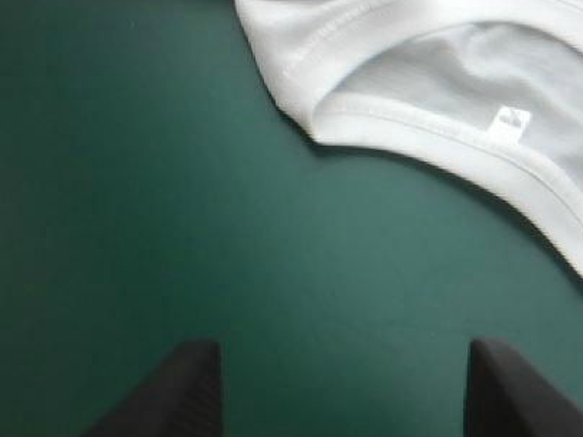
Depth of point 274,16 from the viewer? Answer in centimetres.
34.4 cm

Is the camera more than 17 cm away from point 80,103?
yes

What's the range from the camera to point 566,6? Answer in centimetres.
33.0 cm

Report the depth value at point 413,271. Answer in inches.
12.2 in

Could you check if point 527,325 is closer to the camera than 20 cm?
no

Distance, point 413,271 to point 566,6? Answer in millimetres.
148 mm

